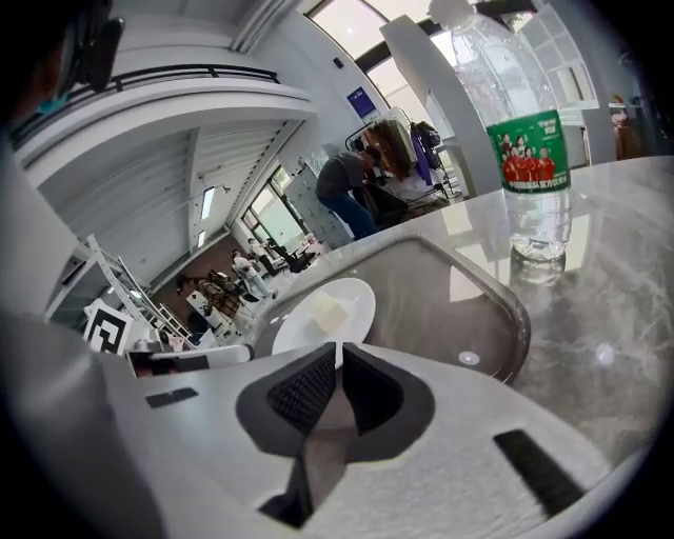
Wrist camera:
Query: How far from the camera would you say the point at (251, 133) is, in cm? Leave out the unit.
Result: 207.2
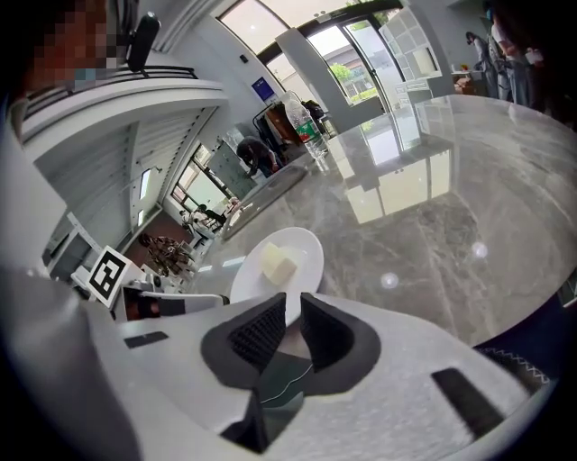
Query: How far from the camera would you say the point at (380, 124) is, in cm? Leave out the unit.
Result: 34.8
